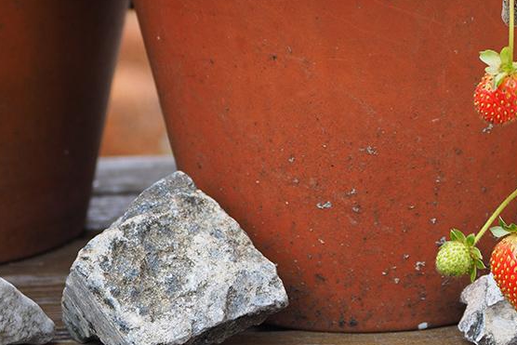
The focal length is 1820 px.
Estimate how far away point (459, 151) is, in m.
0.753
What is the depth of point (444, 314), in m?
0.774
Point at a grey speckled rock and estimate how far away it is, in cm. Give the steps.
Pixel: (168, 278)
Edges: (63, 305), (264, 256)
Span in the image = √((264 − 63)² + (305 − 256)²) = 207 px
Actual span ≈ 8.4 cm
Depth = focal length × actual span ÷ span in the image = 1820 × 8.4 ÷ 207 = 73.9 cm
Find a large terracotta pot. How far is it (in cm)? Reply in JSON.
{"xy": [348, 56], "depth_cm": 73.8}
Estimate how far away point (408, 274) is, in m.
0.764
